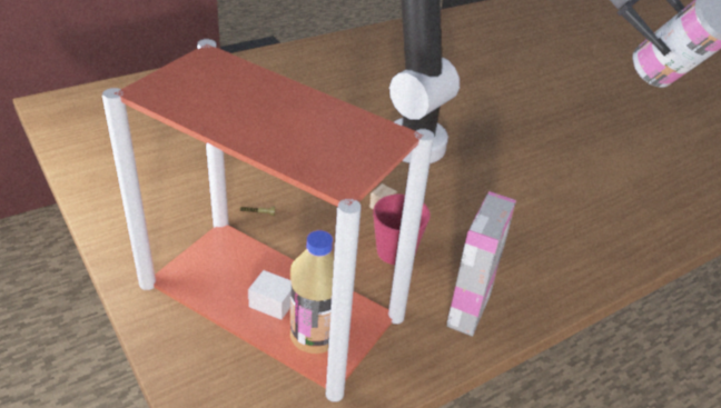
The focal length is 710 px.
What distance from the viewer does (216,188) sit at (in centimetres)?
104.6

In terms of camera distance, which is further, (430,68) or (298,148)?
(430,68)

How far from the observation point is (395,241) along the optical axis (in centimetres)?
102.5

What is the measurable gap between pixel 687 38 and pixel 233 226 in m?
0.694

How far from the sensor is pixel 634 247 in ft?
3.721

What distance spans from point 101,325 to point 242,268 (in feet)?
3.946

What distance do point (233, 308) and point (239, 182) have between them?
0.916ft

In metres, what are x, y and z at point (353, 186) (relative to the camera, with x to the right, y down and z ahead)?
(-0.007, -0.018, 0.710)

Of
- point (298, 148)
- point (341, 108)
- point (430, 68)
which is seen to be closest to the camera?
point (298, 148)

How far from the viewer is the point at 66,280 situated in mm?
2181

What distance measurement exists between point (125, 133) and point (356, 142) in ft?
0.905

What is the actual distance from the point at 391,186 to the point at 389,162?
1.534 feet

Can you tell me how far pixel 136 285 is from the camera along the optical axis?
1.006 metres

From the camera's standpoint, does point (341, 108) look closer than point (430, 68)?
Yes

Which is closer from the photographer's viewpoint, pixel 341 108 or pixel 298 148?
pixel 298 148

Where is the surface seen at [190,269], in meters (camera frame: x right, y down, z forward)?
(-0.242, 0.094, 1.026)

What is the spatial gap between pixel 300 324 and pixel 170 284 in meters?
0.221

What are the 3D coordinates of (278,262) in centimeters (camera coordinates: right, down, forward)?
(-12.0, 8.7, 104.7)

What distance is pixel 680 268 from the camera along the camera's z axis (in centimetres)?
110.6

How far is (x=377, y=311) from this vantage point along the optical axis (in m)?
0.988

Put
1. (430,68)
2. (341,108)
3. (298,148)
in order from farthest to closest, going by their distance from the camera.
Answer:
(430,68) > (341,108) > (298,148)

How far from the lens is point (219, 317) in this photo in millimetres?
963

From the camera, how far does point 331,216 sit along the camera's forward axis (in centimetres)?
114.2
